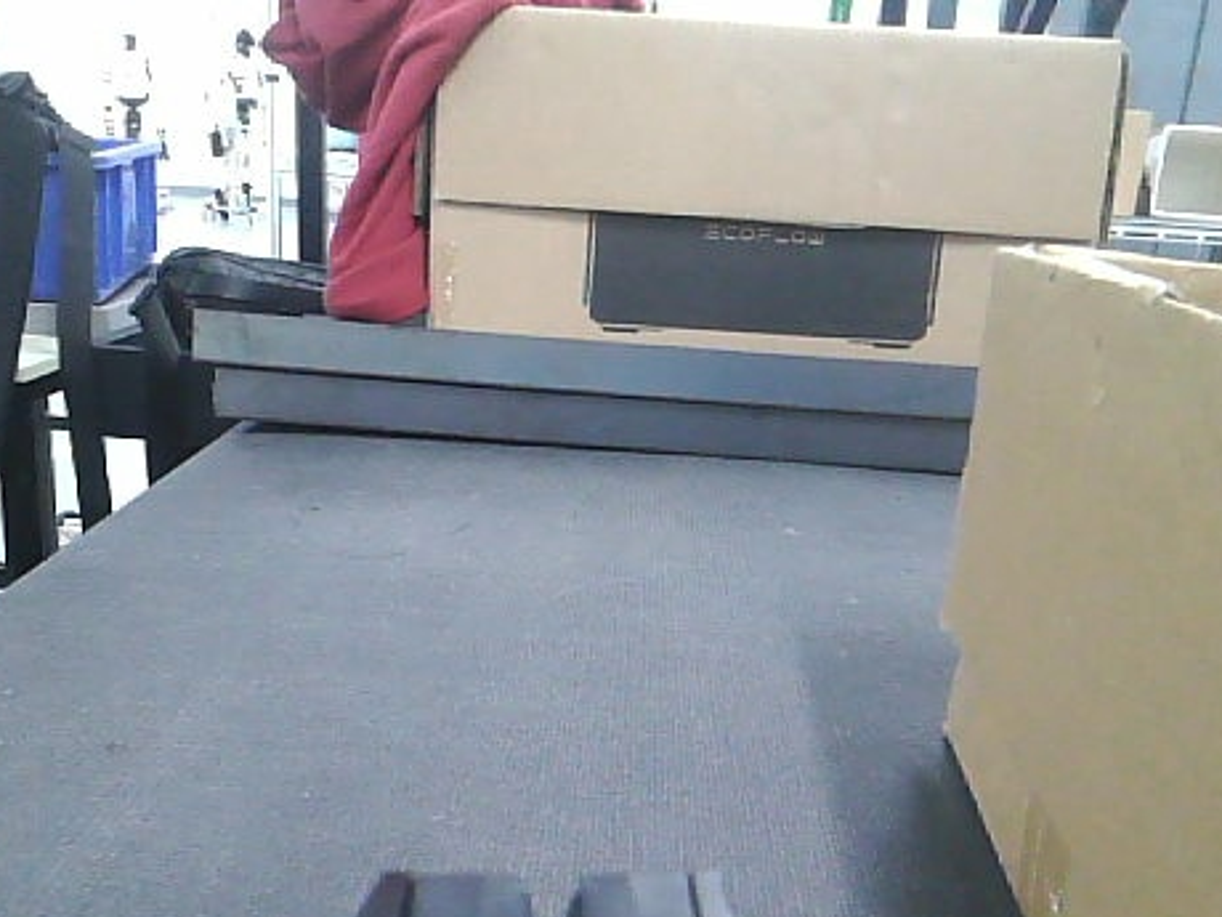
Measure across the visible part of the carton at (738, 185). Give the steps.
Physical size ≈ 48.2 cm
Edges: (431, 168), (1107, 207)
Size in pixels = √((1107 - 431)² + (207 - 168)²) = 677 px
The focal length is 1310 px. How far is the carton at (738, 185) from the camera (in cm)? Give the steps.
Depth = focal length × physical size / size in pixels = 1310 × 48.2 / 677 = 93.3 cm
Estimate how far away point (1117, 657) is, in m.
0.329
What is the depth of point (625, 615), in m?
0.660
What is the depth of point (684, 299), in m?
0.961
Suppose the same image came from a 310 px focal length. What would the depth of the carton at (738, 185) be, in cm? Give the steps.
Depth = focal length × physical size / size in pixels = 310 × 48.2 / 677 = 22.1 cm
